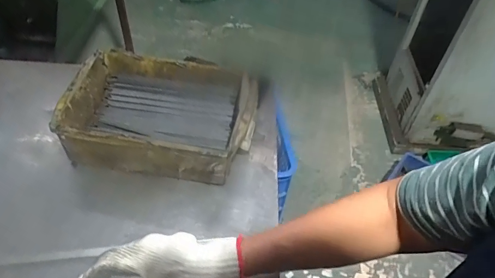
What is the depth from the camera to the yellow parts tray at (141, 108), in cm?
56.0
